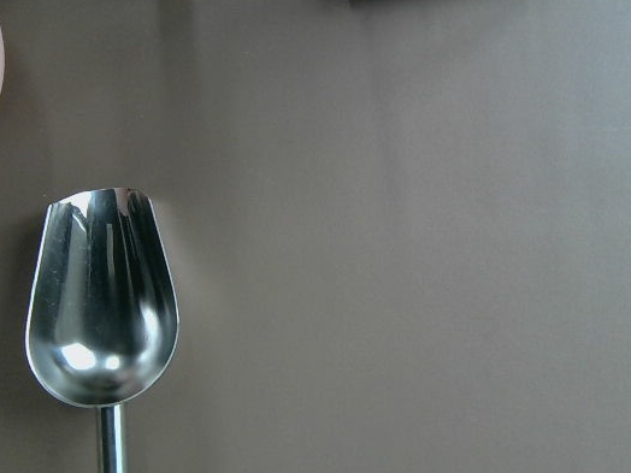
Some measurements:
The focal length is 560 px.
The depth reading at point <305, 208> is 15.8 inches.
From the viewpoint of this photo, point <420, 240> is 15.9 inches away.
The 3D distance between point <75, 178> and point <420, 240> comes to 9.9 inches.
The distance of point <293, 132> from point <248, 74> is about 2.1 inches.
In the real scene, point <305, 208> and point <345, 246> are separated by 1.6 inches, point to point.
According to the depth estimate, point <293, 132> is 15.8 inches from the camera.
